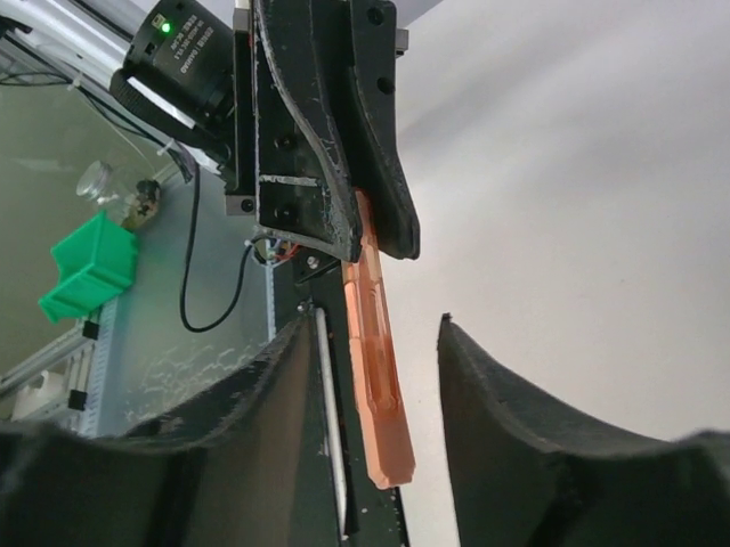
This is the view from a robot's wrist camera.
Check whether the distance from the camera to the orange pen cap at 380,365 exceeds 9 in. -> Nope.
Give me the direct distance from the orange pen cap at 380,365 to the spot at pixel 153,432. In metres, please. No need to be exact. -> Best guess: 0.09 m.
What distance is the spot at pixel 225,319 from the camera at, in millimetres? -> Its depth is about 639 mm.
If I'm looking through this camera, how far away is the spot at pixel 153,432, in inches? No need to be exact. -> Roughly 3 in.
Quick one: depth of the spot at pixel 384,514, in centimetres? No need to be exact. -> 41 cm from the camera.
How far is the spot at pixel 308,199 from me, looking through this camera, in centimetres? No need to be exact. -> It's roughly 20 cm from the lens.
